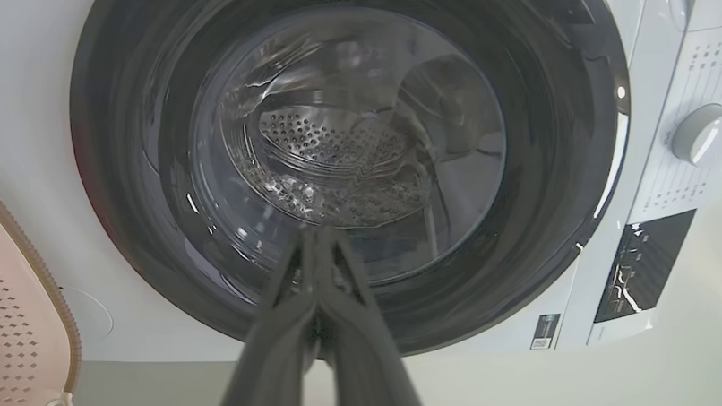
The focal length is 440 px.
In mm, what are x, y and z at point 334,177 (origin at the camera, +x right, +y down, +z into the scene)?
(-29, -27, 447)

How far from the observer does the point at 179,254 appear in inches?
16.26

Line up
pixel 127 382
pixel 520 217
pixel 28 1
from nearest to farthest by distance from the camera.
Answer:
pixel 28 1
pixel 520 217
pixel 127 382

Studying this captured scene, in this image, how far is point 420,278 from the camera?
1.546 ft

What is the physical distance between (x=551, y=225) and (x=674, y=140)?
0.128 metres

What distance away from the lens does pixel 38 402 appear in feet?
1.413

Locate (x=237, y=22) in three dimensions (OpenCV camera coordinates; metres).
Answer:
(-0.097, -0.141, 0.321)

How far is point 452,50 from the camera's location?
13.56 inches

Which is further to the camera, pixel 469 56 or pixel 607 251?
pixel 607 251

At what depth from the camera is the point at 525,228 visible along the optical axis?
421 mm

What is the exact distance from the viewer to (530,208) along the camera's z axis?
410mm

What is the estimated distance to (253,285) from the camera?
1.444 feet

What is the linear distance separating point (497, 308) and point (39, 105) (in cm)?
48.5

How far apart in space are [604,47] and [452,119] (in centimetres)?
12.5

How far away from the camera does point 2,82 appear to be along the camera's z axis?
342 millimetres

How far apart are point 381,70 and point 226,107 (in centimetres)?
14.3

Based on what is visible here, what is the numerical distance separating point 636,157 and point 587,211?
69 millimetres

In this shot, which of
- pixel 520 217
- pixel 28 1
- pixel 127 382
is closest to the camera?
pixel 28 1

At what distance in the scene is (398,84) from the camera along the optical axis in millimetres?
381

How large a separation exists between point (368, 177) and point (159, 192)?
0.204m

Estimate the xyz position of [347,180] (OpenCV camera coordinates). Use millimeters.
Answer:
(-16, -24, 450)
